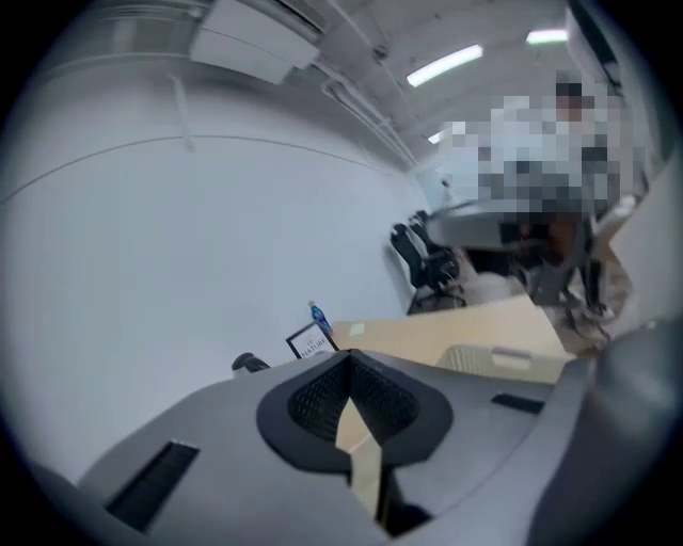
Question: Give an estimate of the distance between pixel (273, 274) and the small framed sign at (313, 343). [mm] Tell me briefly.
Answer: My estimate is 431 mm.

Question: From this vantage point, how far off is pixel (323, 241), in mm? Tell me briefly.
Answer: Close to 1188 mm.

Question: Checking: how far is pixel (355, 278) from pixel (295, 230), in mm? Tell me briefly.
Answer: Looks like 644 mm.

Question: What is the depth value of the small framed sign at (313, 343), in mm? Tell me briefly.
Answer: Approximately 616 mm.

